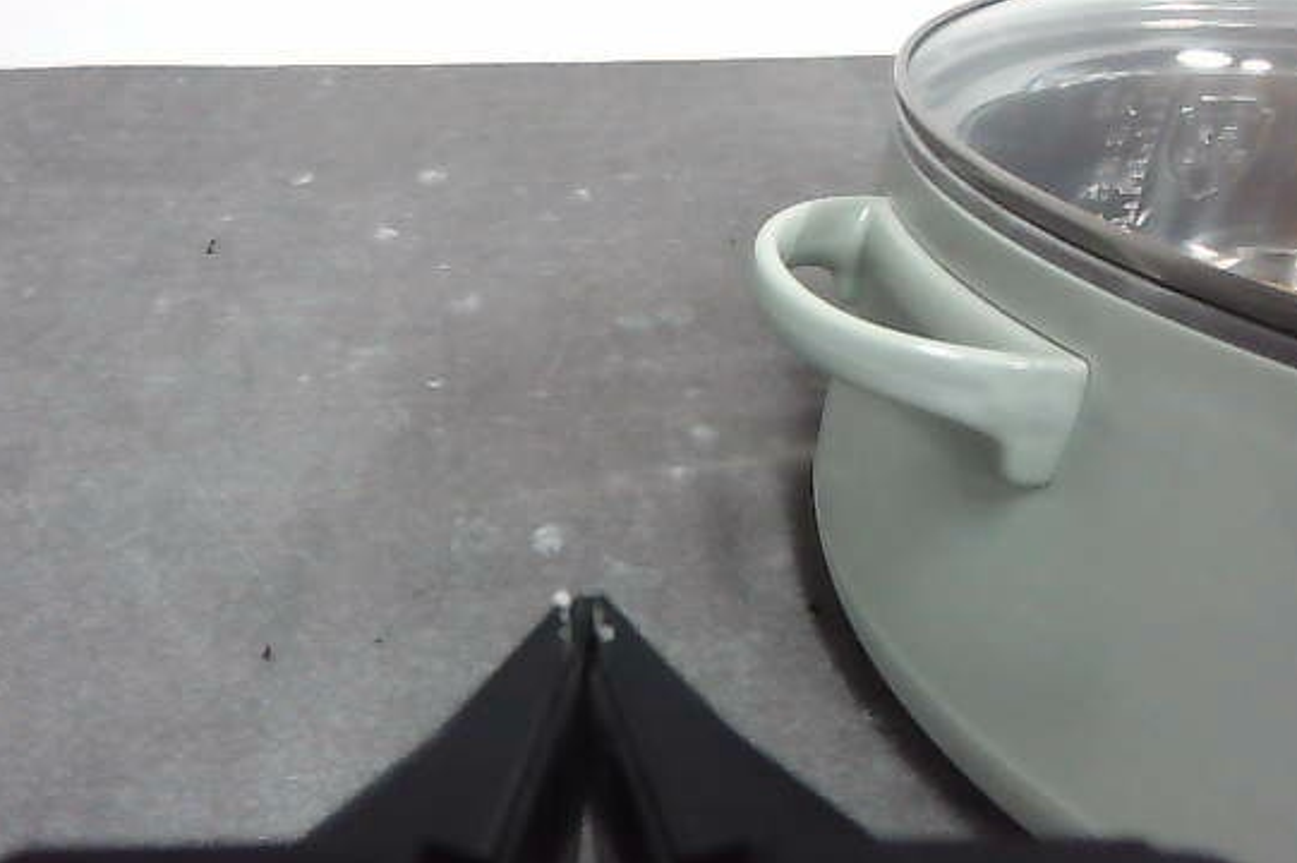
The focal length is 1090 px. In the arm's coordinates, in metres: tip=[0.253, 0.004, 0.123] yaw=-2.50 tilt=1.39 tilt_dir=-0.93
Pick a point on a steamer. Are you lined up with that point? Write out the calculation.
Steamer: pixel (1094, 533)
Spot straight below the gripper: below the picture
Offset right in the picture ≈ 0.087 m
Offset up in the picture ≈ 0.048 m
Picture right, in the arm's axes = (cos(yaw), sin(yaw)) = (cos(-2.50), sin(-2.50)) = (-0.801, -0.598)
Picture up, in the arm's axes = (-sin(yaw), cos(yaw)) = (0.598, -0.801)
Move = offset right × picture right + offset up × picture up = 0.087 × (-0.801, -0.598) + 0.048 × (0.598, -0.801) = (-0.041, -0.090) m
Goal = tip + move = (0.253, 0.004) + (-0.041, -0.090) = (0.212, -0.086) m
Length of the move = √((-0.041)² + (-0.090)²) = 0.099 m
Lined up (within 0.02 m)? 0.099 ≥ 0.02, so no
